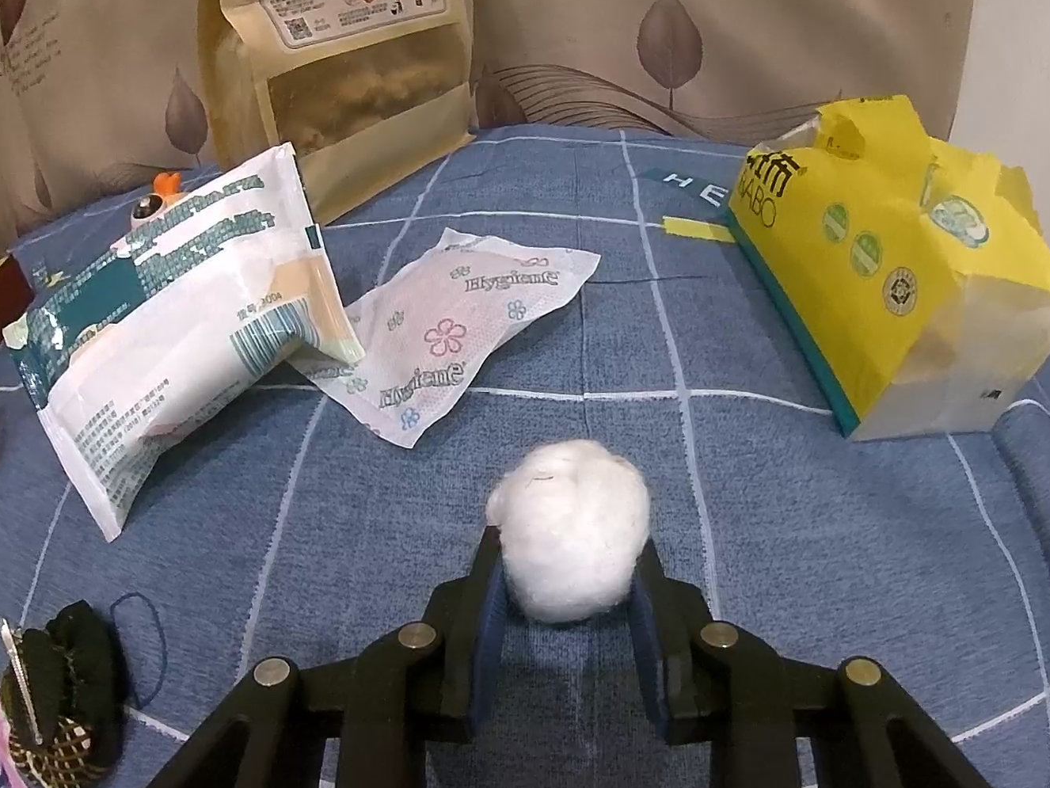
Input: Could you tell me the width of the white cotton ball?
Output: The white cotton ball: about 3.4 cm.
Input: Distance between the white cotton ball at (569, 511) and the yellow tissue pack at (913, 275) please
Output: About 12.3 cm, straight-line.
